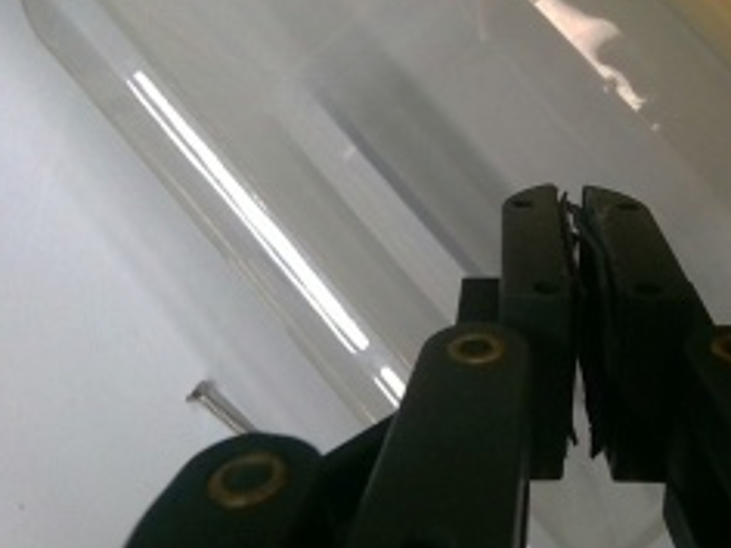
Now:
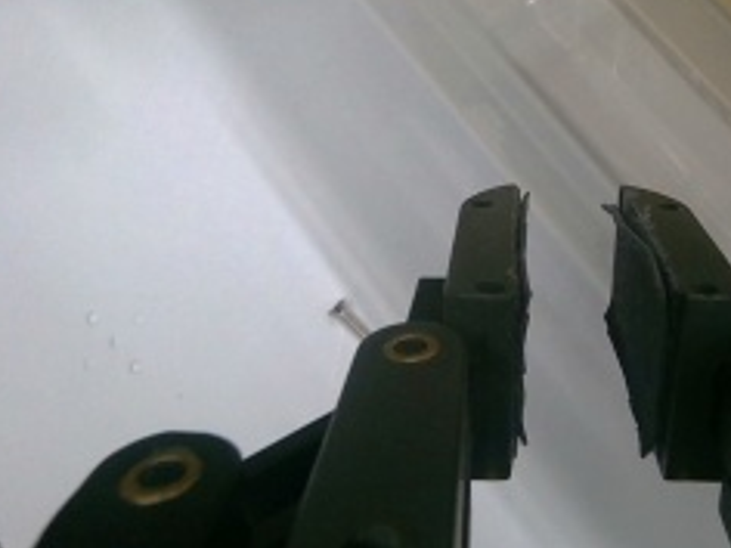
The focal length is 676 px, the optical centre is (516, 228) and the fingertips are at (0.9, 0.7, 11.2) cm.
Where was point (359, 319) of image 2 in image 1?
[226, 402]
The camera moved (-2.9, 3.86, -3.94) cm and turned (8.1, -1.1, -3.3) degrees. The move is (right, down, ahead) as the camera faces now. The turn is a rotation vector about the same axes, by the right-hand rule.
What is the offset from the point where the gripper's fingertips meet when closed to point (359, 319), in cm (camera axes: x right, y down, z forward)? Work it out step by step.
In image 1: (226, 402)
Lens distortion: small
With the camera's turn undone = (226, 402) rotated by (-8.1, 1.1, 3.3) degrees = (216, 489)
Parallax in y = 489 - 319 = 170 px
Pixels from centre = 489 - 228 = 261 px
Depth = (focal length · move down - pixels from centre · move ahead) / parallax = (676 · 3.86 - 261 · (-3.94)) / 170 = (2609.36 - (-1028.34)) / 170 = 3637.7 / 170 = 21.4 cm
Right of the camera = (x - centre x) · depth / focal length = (359 - 516) · 21.4 / 676 = -5.0 cm
Down from the camera = (y - centre y) · depth / focal length = (319 - 228) · 21.4 / 676 = 2.9 cm
Offset = (right, down, depth) - fingertips = (-5.0, 2.9, 21.4) - (0.9, 0.7, 11.2) = (-5.9, 2.2, 10.2) cm
Would closing now pinch that exact spot? no
